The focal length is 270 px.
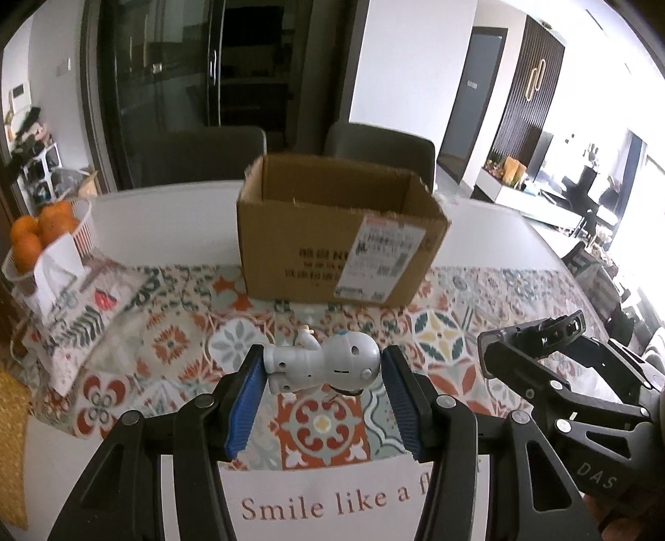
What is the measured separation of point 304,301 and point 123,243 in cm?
38.3

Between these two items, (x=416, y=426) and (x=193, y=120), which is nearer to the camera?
(x=416, y=426)

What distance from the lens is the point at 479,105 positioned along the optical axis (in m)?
2.72

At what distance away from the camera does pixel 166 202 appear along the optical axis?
1.658 ft

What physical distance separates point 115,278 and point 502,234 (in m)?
0.85

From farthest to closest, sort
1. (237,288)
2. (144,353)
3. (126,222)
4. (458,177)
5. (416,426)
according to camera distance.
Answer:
(458,177), (126,222), (237,288), (144,353), (416,426)

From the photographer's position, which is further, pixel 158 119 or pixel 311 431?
pixel 158 119

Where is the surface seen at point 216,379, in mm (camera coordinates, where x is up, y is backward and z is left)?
(-124, -267, 133)

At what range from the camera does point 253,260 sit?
0.990 feet

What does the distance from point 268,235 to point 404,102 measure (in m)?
1.38

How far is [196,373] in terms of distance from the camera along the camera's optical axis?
26.6 centimetres

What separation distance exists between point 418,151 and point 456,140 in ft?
10.31

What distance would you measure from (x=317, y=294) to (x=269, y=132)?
3.01m

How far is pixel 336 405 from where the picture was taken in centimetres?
26.8

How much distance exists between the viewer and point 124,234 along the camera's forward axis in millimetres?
414

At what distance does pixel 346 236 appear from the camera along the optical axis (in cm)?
28.3

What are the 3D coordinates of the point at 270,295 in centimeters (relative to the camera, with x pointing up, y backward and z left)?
(-3.3, -34.6, 8.2)

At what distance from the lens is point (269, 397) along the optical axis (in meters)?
0.26

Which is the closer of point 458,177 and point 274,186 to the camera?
point 274,186

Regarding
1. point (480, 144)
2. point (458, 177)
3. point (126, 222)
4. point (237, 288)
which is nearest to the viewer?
point (237, 288)

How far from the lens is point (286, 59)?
2.21 metres

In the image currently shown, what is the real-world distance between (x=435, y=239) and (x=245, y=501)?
1.147 feet

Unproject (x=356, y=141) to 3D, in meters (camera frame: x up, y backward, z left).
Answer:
(0.406, -0.762, -0.076)
